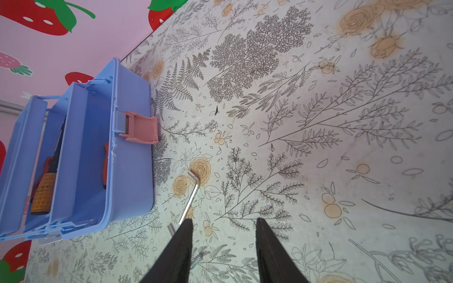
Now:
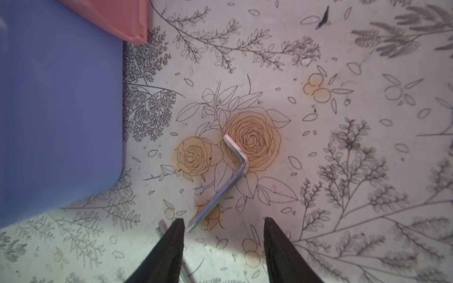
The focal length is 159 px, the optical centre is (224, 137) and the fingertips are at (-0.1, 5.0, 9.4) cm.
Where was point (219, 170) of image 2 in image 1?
[190, 189]
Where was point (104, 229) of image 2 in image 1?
[148, 236]
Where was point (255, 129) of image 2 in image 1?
[200, 164]
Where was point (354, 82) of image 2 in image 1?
[231, 132]
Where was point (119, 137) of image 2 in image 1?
[150, 185]
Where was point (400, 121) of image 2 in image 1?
[251, 142]
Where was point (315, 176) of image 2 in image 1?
[225, 178]
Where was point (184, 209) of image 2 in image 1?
[178, 213]
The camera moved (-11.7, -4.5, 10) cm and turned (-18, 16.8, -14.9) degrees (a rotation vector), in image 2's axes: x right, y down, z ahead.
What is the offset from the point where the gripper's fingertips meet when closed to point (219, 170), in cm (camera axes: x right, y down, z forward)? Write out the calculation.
In image 1: (190, 189)
Lens distortion: small
With the camera's turn undone = (190, 189) rotated by (18, -16.8, 14.9) degrees = (132, 123)
Parallax in x = 132 - 219 = -87 px
Pixels from centre = 132 - 224 = -92 px
Depth = (focal length * move right - pixels from centre * move ahead) / parallax = (159 * (-11.7) - (-92) * 10) / (-87) = (-1860.3 - (-920)) / (-87) = -940.3 / (-87) = 10.8 cm
Right of the camera = (x - centre x) * depth / focal length = (219 - 224) * 10.8 / 159 = -0.3 cm
Down from the camera = (y - centre y) * depth / focal length = (170 - 137) * 10.8 / 159 = 2.2 cm
Offset = (right, down, depth) - fingertips = (-0.3, 2.2, 10.8) - (-0.1, 5.0, 9.4) = (-0.2, -2.8, 1.4) cm
Would the fingertips close on that exact spot? no
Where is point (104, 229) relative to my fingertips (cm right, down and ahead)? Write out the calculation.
In image 1: (148, 236)
Lens distortion: small
With the camera's turn undone = (148, 236) rotated by (18, -16.8, 14.9) degrees = (74, 160)
Parallax in y = 160 - 229 = -69 px
Pixels from centre = 160 - 137 = 23 px
Depth = (focal length * move down - pixels from centre * move ahead) / parallax = (159 * (-4.5) - 23 * 10) / (-69) = (-715.5 - 230) / (-69) = -945.5 / (-69) = 13.7 cm
Right of the camera ~ -10.4 cm
Down from the camera ~ 7.4 cm
Offset = (right, down, depth) - fingertips = (-10.4, 7.4, 13.7) - (-0.1, 5.0, 9.4) = (-10.3, 2.4, 4.3) cm
Would the fingertips close on that exact spot? no
